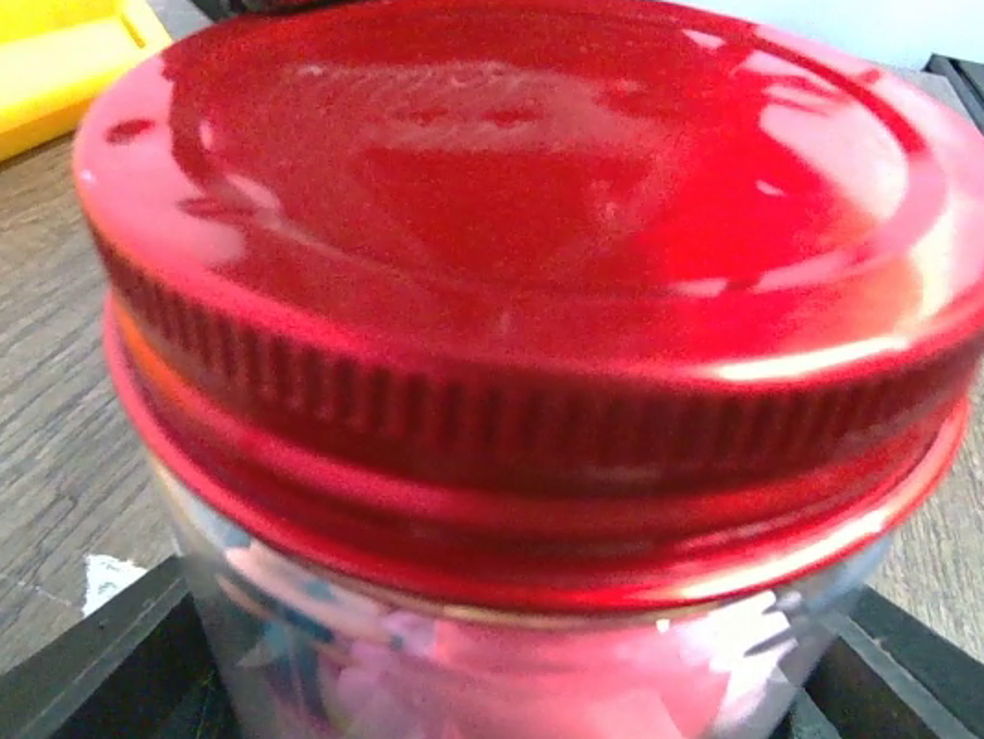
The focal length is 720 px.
Operator: In the end effector frame, what up/down move lines me up with the red lid, in inches? A rough figure will do. Count down as positive.
Robot: -2
